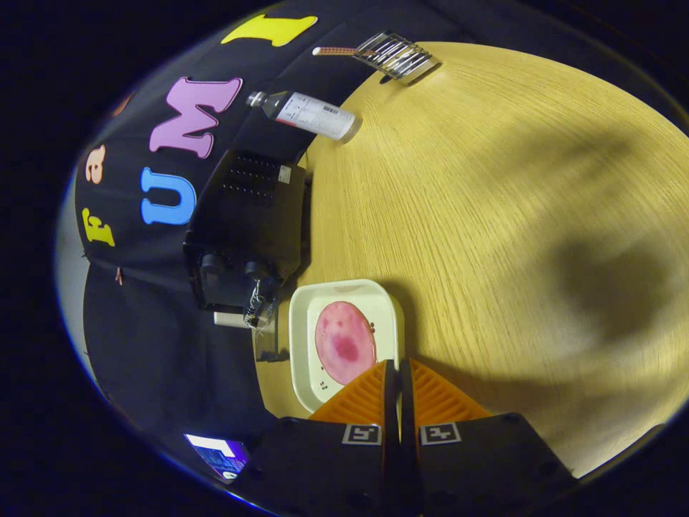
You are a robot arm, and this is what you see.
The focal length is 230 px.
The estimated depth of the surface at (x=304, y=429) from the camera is 6 cm.
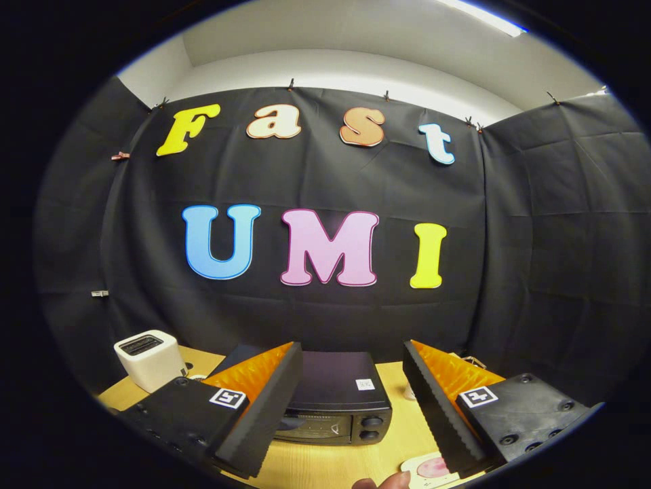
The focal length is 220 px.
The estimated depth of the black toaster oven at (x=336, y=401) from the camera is 26 cm.
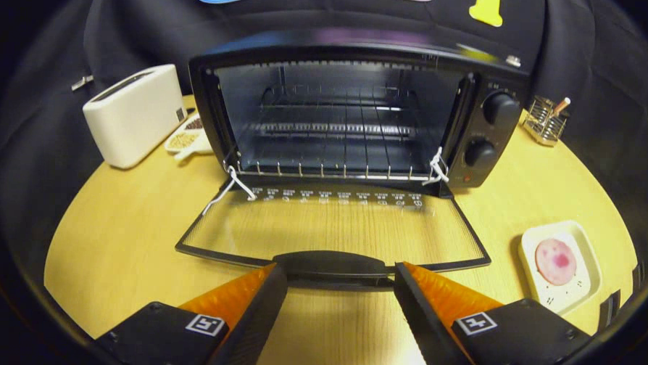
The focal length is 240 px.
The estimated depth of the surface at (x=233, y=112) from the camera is 25 cm.
